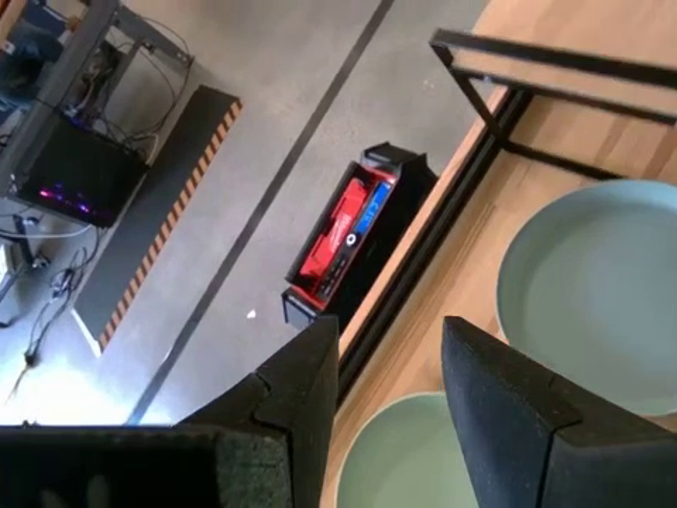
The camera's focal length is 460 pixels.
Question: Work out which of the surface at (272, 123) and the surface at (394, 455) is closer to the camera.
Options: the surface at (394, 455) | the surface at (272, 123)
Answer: the surface at (394, 455)

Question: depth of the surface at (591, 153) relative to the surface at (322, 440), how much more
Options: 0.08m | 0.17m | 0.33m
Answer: 0.33m

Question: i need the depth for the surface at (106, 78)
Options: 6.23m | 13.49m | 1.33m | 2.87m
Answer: 2.87m

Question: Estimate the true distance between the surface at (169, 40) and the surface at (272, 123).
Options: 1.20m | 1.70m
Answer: 1.20m

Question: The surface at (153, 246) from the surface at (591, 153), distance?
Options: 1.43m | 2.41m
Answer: 2.41m

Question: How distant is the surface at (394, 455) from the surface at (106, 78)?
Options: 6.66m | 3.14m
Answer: 3.14m

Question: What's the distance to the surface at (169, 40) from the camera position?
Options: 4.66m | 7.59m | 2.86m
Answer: 2.86m

